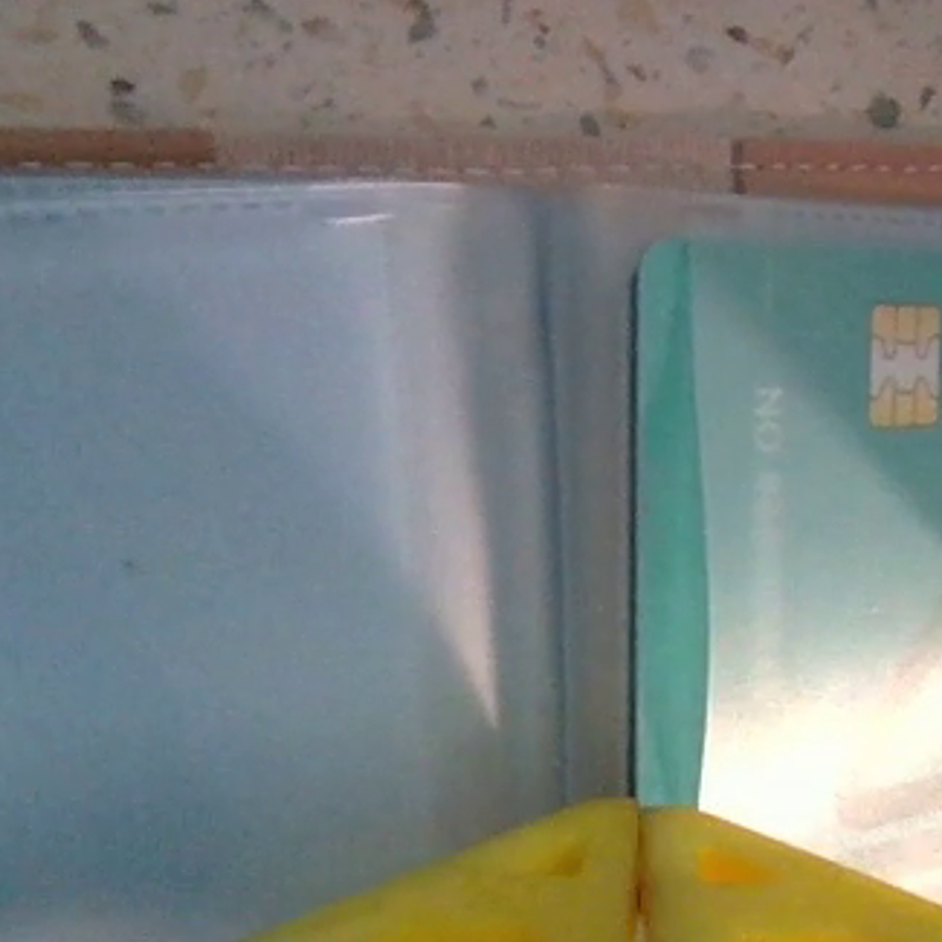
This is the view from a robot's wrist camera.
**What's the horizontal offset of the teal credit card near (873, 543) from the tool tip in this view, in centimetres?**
right by 2.0 cm

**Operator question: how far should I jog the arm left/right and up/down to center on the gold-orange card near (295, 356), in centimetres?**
I can't answer that: there isn't a gold-orange card in the photo.

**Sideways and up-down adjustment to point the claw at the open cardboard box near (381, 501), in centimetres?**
I don't see an open cardboard box.

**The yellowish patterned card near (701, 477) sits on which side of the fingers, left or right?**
I'd need a view that shows the yellowish patterned card, and this one doesn't.

